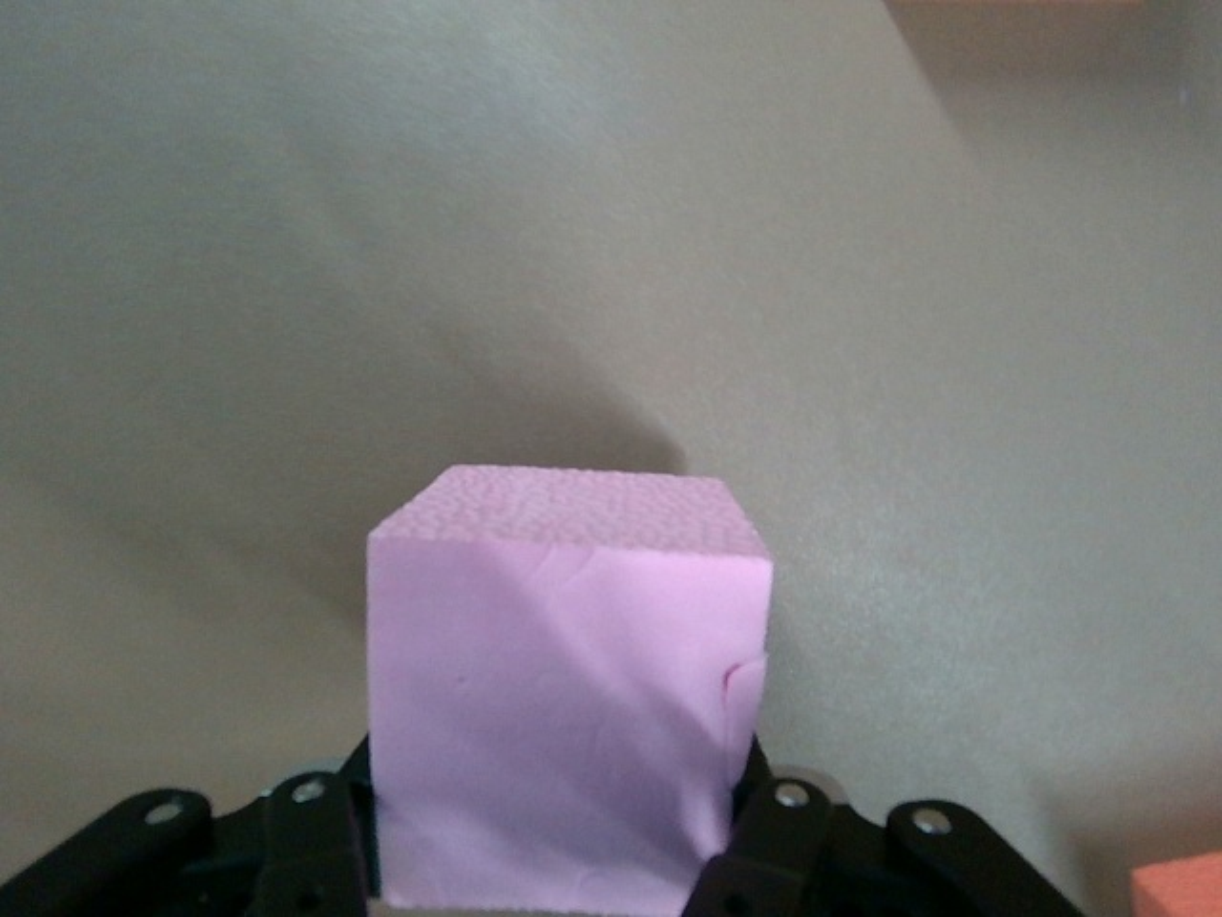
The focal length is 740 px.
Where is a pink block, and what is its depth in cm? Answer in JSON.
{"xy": [566, 619], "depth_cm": 11.1}
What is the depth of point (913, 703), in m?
0.192
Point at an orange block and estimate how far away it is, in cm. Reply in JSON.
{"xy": [1180, 887], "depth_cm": 19.1}
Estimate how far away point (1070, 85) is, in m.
0.172
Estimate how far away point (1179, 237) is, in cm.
17.6
